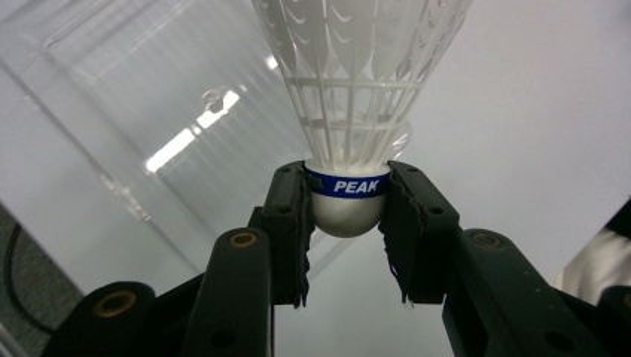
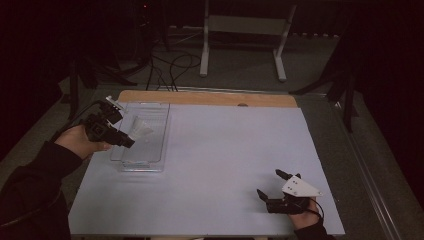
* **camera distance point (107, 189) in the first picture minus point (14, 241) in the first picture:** -570 mm.
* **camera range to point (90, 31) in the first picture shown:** 262 mm.
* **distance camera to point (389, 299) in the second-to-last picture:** 272 mm.
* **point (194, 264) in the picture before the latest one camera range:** 259 mm.
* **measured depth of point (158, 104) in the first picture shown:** 263 mm.
